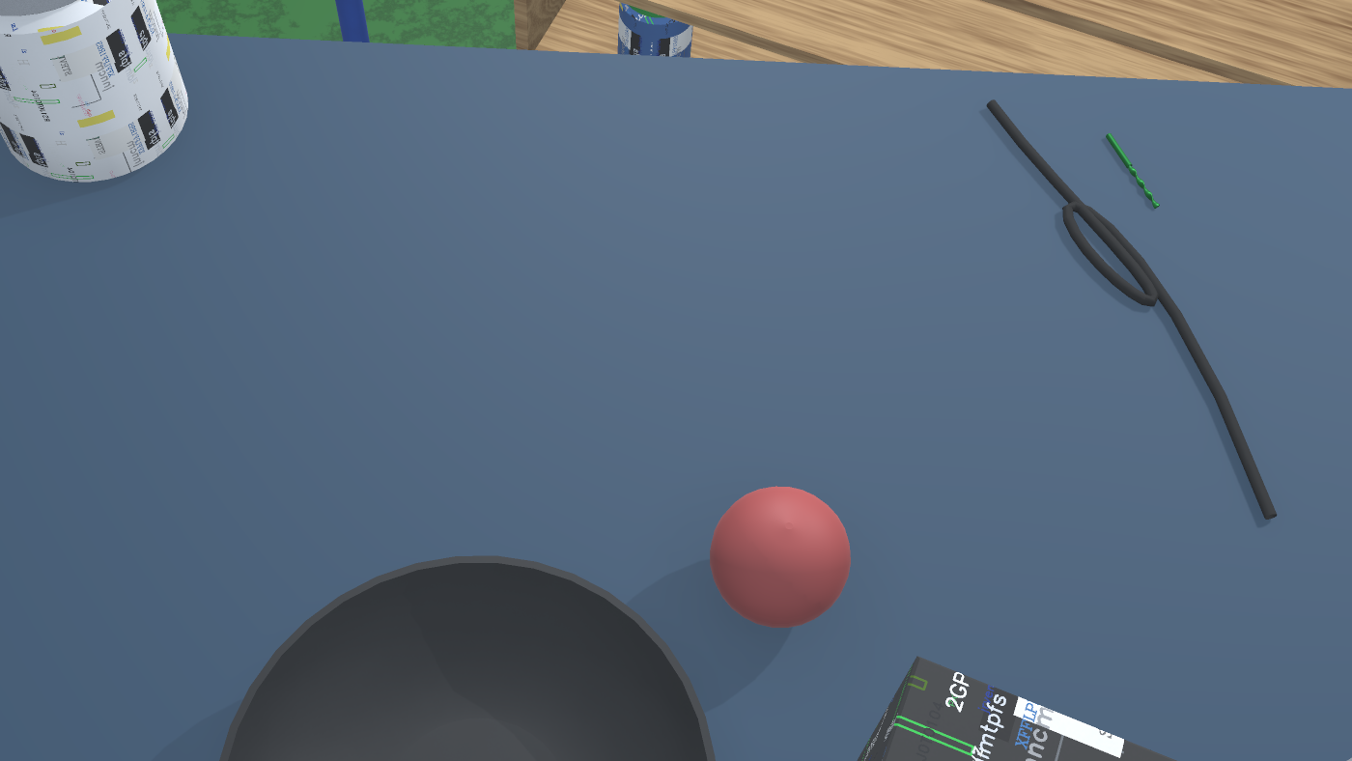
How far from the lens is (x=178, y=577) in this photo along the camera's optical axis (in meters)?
0.583

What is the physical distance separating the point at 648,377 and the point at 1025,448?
173 mm

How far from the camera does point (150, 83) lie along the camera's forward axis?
25.90 inches

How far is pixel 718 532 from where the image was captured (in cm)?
56.5

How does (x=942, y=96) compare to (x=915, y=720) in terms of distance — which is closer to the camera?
(x=915, y=720)

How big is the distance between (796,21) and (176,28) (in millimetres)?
745

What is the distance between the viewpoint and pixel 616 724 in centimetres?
55.0

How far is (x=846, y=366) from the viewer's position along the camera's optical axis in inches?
25.86

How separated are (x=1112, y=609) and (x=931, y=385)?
12.8 centimetres

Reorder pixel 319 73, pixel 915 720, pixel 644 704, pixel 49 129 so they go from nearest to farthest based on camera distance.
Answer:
pixel 915 720 → pixel 644 704 → pixel 49 129 → pixel 319 73

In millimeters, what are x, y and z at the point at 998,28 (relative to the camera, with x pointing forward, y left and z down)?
(1538, -349, -382)

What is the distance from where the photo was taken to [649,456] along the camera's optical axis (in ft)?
2.053

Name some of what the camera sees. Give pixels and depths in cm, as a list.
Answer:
- ball (779, 556): 54.5 cm

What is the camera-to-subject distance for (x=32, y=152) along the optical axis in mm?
664

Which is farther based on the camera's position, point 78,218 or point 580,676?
point 78,218

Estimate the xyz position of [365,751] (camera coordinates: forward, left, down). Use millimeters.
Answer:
(546, 119, 143)

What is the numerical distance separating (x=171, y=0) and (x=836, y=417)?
4.457 ft

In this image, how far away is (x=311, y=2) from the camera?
1.728 meters
